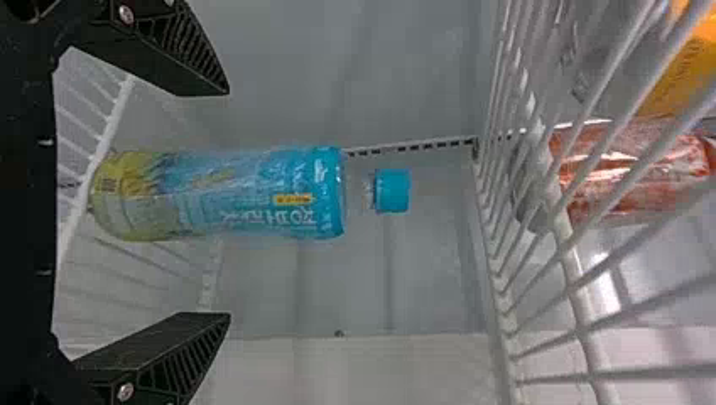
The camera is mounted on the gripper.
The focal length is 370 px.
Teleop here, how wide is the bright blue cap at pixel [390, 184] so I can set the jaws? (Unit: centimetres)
about 2.2 cm
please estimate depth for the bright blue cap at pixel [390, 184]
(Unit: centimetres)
about 23.7 cm
